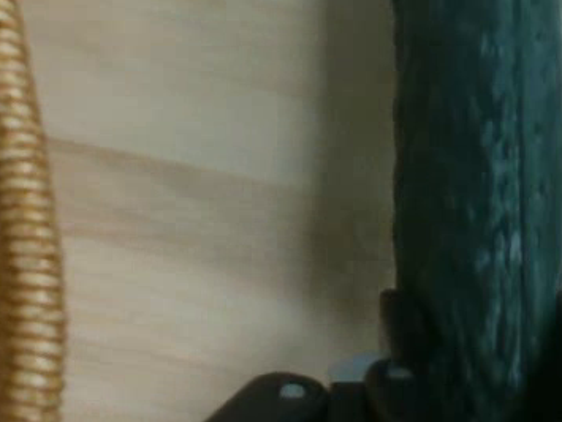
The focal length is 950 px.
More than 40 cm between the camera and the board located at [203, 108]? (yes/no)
no
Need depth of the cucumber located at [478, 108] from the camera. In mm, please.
161 mm
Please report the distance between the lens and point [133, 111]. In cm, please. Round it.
24 cm
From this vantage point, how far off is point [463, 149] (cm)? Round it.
16 cm
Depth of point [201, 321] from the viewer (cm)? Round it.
24 cm
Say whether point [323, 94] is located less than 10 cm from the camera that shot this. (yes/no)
no
